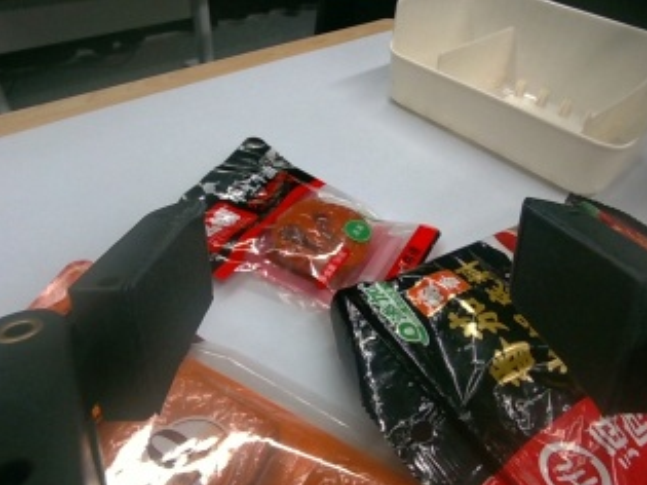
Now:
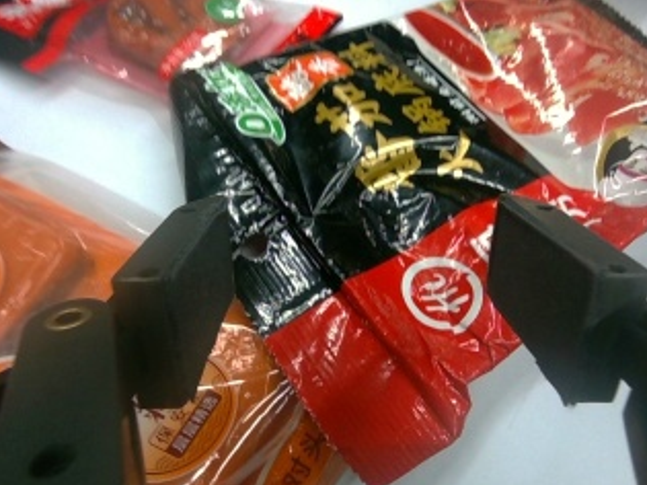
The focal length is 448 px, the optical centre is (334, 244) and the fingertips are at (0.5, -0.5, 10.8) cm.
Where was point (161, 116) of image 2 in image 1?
[313, 313]
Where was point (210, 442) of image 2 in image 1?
out of view
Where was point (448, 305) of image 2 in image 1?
out of view
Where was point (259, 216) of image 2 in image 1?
[424, 408]
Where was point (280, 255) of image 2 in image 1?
[444, 441]
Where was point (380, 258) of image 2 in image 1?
[521, 442]
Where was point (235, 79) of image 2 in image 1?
[386, 293]
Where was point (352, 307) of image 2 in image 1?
out of view
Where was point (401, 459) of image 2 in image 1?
out of view
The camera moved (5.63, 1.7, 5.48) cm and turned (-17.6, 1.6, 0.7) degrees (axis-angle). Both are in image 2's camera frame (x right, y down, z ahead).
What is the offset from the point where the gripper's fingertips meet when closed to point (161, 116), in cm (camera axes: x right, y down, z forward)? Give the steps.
Match in image 1: (313, 313)
Lens distortion: small
Corrected for the turn = (313, 313) rotated by (17.6, -1.6, -0.7) degrees = (300, 175)
Parallax in x = 300 - 161 = 139 px
Pixels from centre = 300 - 334 = -34 px
Depth = (focal length · move right - pixels from centre · move ahead) / parallax = (448 · 5.63 - (-34) · 5.48) / 139 = (2522.24 - (-186.32)) / 139 = 2708.56 / 139 = 19.5 cm
Right of the camera = (x - centre x) · depth / focal length = (161 - 334) · 19.5 / 448 = -7.5 cm
Down from the camera = (y - centre y) · depth / focal length = (116 - 244) · 19.5 / 448 = -5.6 cm
From the fingertips = (right, down, depth) - fingertips = (-7.5, -5.6, 19.5) - (0.5, -0.5, 10.8) = (-8.0, -5.1, 8.7) cm
Between the fingers? no
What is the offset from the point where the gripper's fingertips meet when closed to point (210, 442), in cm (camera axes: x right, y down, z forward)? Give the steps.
Match in image 1: out of view, so can't triangulate
Estimated depth ≈ 11.8 cm
Right of the camera = (x - centre x) · depth / focal length = (210 - 334) · 11.8 / 448 = -3.3 cm
Down from the camera = (y - centre y) · depth / focal length = (442 - 244) · 11.8 / 448 = 5.2 cm
From the fingertips = (right, down, depth) - fingertips = (-3.3, 5.2, 11.8) - (0.5, -0.5, 10.8) = (-3.8, 5.7, 1.0) cm
Between the fingers? no
